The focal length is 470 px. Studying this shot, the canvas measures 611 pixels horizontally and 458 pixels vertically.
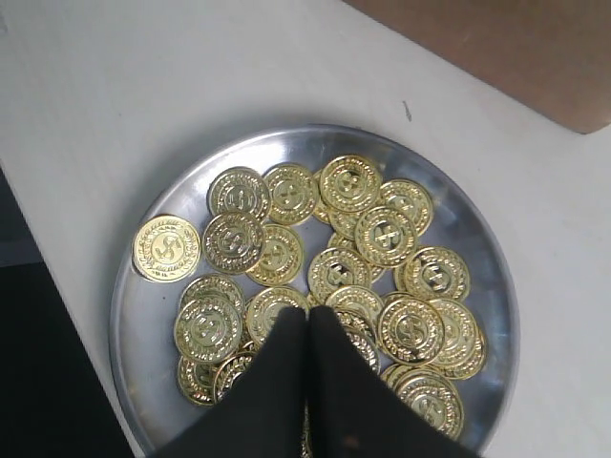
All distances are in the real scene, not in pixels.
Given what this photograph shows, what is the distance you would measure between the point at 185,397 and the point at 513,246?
192 millimetres

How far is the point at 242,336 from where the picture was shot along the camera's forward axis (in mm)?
239

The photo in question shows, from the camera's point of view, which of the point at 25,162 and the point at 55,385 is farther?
the point at 25,162

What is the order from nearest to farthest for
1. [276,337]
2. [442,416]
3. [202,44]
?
[276,337] → [442,416] → [202,44]

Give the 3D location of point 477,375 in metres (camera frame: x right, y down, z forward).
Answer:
(0.087, 0.083, 0.239)

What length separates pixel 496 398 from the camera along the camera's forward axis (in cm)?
23.7

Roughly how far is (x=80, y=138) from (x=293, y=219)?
0.420 feet

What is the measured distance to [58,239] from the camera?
252mm

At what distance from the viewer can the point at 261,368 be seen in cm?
8.5

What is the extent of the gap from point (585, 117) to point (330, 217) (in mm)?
152

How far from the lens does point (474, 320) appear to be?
0.25 meters

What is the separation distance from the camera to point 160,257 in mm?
241

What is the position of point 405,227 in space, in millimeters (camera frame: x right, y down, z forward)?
(55, 9, 257)

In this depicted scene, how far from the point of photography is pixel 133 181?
262 mm

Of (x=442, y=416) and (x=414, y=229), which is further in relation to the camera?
(x=414, y=229)

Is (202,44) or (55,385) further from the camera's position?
(202,44)

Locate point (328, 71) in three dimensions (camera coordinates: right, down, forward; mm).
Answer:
(15, -84, 284)

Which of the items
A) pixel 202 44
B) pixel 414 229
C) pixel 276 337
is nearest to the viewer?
pixel 276 337

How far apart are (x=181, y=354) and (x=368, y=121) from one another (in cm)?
16.5

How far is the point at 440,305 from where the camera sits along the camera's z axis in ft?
0.80

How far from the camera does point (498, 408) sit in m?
0.24

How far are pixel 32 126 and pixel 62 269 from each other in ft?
0.28

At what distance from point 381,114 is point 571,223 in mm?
124
